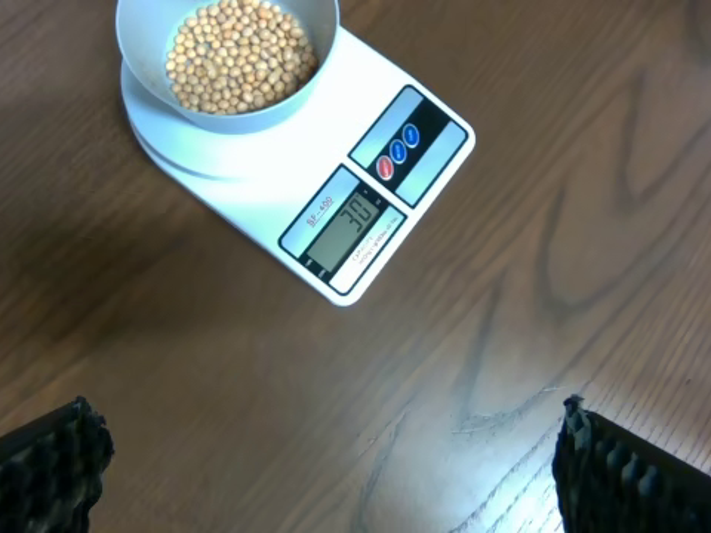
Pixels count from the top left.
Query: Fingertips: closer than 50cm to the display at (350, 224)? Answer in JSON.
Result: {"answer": true}
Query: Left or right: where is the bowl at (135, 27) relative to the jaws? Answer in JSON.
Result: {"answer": "left"}
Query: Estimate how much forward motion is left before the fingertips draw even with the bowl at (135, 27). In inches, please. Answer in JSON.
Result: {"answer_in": 8.8}
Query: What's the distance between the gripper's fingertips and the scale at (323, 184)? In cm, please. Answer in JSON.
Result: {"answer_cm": 23.0}
